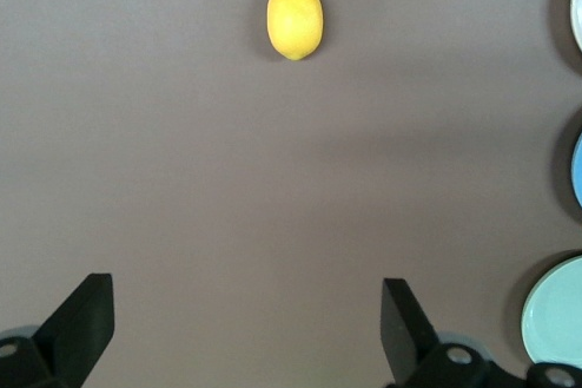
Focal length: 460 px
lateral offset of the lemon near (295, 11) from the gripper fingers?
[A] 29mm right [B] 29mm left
A
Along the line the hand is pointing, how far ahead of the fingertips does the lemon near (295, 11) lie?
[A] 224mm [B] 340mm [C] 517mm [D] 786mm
B
